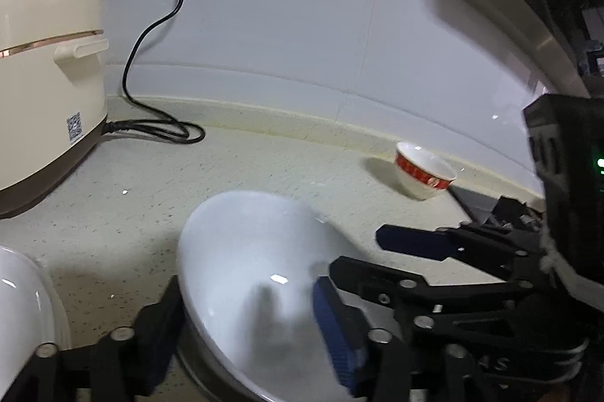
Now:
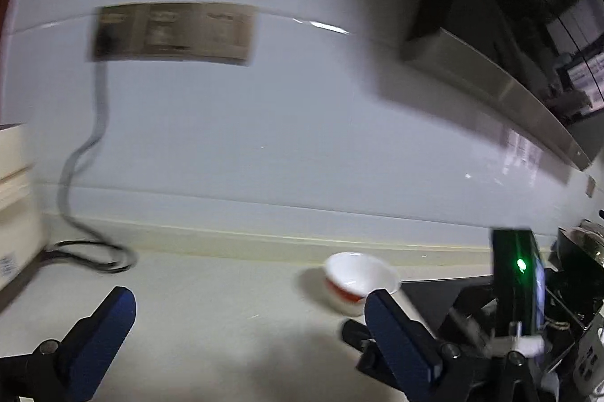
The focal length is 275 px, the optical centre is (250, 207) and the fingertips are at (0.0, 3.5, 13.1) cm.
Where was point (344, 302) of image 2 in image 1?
[417, 182]
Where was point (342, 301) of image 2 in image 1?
[415, 181]
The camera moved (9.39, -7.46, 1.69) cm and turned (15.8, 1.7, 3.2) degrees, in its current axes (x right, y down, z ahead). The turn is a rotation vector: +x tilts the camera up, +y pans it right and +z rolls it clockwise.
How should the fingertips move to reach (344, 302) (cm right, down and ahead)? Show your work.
Same point in image 1: (417, 182)
Lens distortion: too large to triangulate
Estimated depth ≈ 31.7 cm
Right of the camera ≈ 11.8 cm
Down from the camera ≈ 12.0 cm
From the fingertips = (right, down, depth) - fingertips = (11.8, 12.0, 31.7) - (0.0, 3.5, 13.1) = (11.8, 8.5, 18.6) cm
Between the fingers? no
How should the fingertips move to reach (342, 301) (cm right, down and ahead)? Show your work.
Same point in image 1: (415, 181)
Lens distortion: too large to triangulate
Estimated depth ≈ 31.8 cm
Right of the camera ≈ 11.5 cm
Down from the camera ≈ 11.9 cm
From the fingertips = (right, down, depth) - fingertips = (11.5, 11.9, 31.8) - (0.0, 3.5, 13.1) = (11.5, 8.4, 18.7) cm
Between the fingers? no
